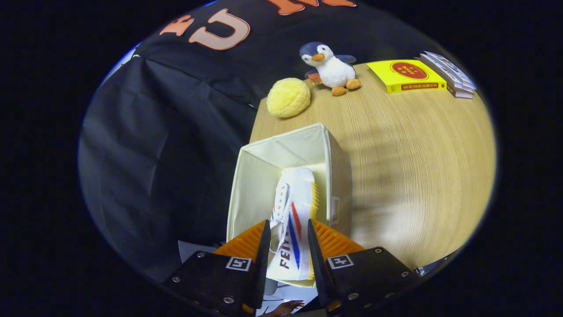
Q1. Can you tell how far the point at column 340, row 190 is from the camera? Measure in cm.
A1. 20.3 centimetres

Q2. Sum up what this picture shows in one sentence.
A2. A two-jawed gripper reaches toward a white shoe in a cream bin, with a plush penguin, a fluffy yellow ball and a yellow box on the wooden table behind it.

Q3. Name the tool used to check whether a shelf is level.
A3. A spirit level

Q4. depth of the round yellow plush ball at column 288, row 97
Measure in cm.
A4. 40.9 centimetres

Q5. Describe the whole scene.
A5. Seen through a round fisheye view, a gripper with black and orange jaws is over a cream bin holding a white shoe with red and blue stripes. The bin is by a light wooden table with a plush penguin, a fluffy yellow ball and a yellow box with a red design on it. Dark fabric with large orange letters hangs behind and to the left.

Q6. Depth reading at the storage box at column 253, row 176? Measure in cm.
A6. 30.7 centimetres

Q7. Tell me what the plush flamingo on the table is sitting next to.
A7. The plush toy is a penguin, not a flamingo, and it sits next to a fluffy yellow ball.

